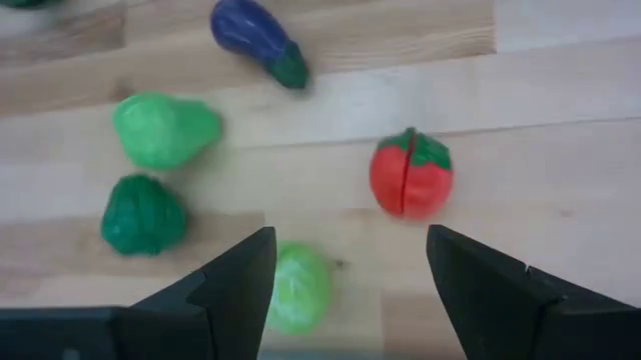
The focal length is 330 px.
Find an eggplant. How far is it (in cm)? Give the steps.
Position in the image: (256, 40)
Edge pixels: (252, 59), (276, 20)
Size in the image = sqrt((276 - 252)**2 + (59 - 20)**2) = 46 px
True size ~ 2.8 cm
Distance from the camera = focal length * true size / size in the image = 330 * 2.8 / 46 = 20.1 cm
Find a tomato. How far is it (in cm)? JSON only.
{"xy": [410, 174], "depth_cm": 15.4}
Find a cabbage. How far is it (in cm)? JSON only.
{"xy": [299, 286], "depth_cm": 16.7}
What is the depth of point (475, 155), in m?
0.19
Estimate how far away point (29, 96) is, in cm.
27.5
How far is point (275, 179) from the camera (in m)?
0.21
